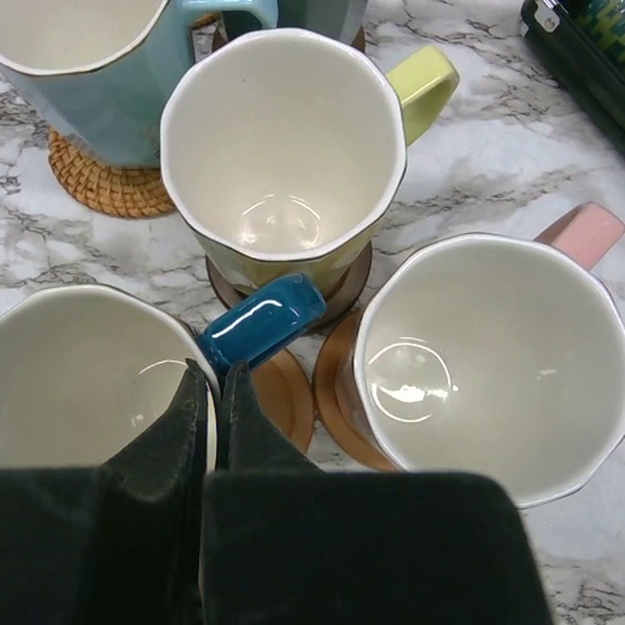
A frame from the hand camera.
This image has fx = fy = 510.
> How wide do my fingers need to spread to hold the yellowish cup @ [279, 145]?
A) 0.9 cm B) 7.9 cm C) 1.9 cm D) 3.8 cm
B)
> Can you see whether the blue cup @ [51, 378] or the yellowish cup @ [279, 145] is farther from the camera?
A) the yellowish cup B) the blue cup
A)
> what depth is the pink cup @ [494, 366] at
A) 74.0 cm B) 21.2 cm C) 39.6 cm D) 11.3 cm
B)
